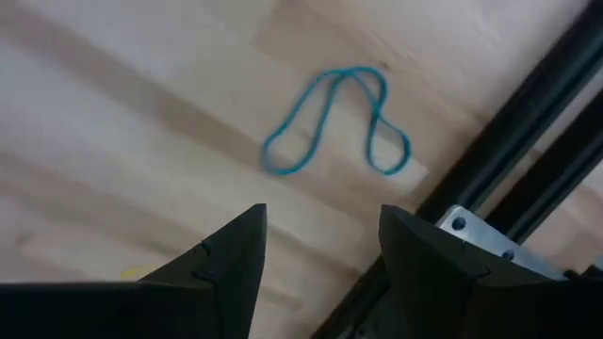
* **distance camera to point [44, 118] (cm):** 15.5
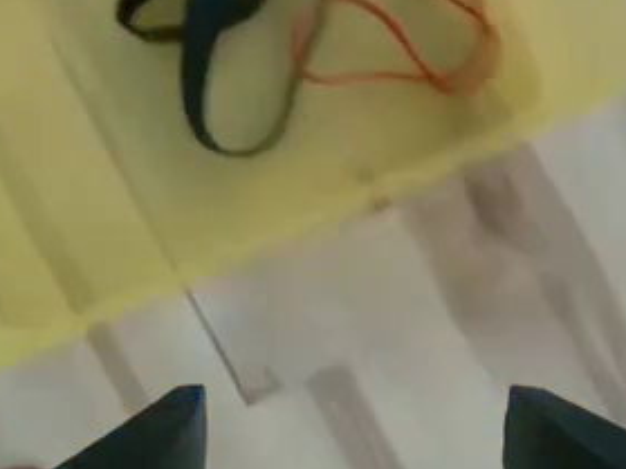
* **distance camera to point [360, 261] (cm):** 28.3
